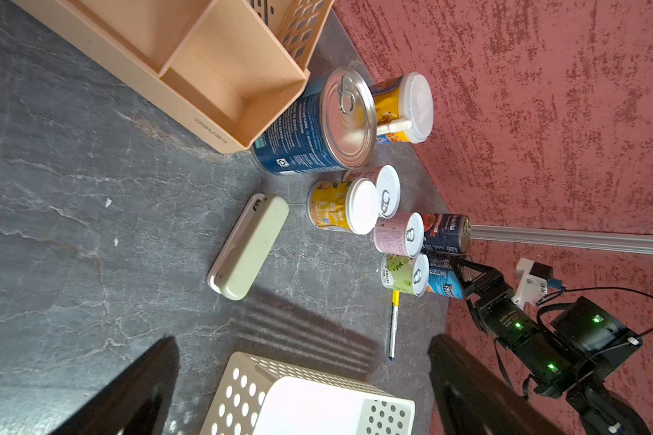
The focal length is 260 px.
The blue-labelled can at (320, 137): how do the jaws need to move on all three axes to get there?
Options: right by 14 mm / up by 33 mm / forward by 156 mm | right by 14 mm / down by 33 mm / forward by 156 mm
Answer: right by 14 mm / up by 33 mm / forward by 156 mm
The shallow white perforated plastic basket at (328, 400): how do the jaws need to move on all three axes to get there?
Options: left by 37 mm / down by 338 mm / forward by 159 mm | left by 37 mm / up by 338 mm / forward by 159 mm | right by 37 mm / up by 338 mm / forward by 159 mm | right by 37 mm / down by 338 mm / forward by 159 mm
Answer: right by 37 mm / down by 338 mm / forward by 159 mm
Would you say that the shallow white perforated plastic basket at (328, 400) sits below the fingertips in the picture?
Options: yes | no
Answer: yes
